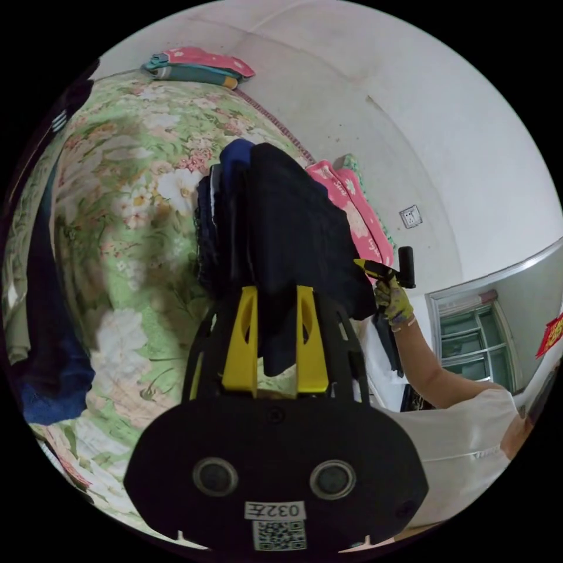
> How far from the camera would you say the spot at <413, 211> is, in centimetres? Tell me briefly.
I'd say 58.6 centimetres.
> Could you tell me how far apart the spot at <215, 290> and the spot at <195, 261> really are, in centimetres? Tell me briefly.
They're about 5.6 centimetres apart.
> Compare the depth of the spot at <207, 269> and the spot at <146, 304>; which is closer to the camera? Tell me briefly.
The spot at <146, 304> is closest.
